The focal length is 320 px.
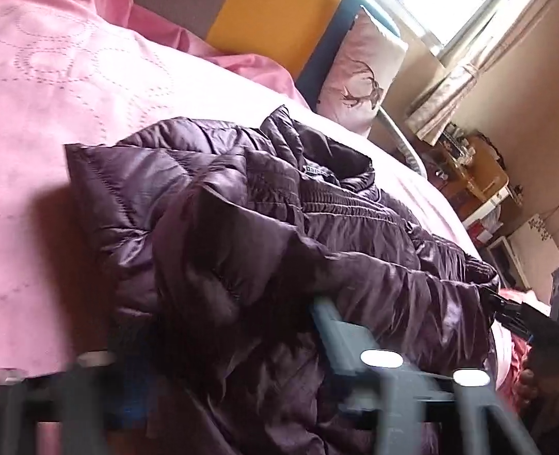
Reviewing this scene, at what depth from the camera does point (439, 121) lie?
175.5 cm

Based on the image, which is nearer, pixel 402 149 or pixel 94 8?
pixel 94 8

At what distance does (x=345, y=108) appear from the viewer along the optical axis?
1178 mm

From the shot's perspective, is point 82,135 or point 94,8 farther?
point 94,8

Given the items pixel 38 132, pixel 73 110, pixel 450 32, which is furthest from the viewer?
pixel 450 32

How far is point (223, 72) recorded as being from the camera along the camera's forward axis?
1.505 ft

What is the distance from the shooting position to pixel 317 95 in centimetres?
119.1

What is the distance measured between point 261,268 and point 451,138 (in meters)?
2.397

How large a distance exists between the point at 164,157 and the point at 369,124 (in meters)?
1.270

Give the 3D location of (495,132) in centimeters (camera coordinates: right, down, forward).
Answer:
(197.2, -81.6, 230.1)

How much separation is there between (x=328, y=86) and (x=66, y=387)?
127.2cm

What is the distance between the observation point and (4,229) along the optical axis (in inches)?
5.78

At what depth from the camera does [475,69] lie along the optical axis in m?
1.517

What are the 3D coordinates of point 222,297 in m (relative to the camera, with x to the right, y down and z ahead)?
(-0.018, 0.023, 0.103)

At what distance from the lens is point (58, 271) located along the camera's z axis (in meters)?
0.157

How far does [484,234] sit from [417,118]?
1537 mm

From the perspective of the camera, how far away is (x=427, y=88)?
5.825 feet

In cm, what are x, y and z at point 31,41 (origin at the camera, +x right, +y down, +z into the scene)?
(-28.3, -22.1, 24.2)

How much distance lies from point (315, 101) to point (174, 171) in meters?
1.143

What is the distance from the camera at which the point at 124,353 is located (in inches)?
2.89

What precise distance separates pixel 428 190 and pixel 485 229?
234.4cm

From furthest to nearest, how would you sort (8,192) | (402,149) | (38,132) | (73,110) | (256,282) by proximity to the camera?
(402,149) → (73,110) → (38,132) → (8,192) → (256,282)

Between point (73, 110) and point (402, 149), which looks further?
point (402, 149)
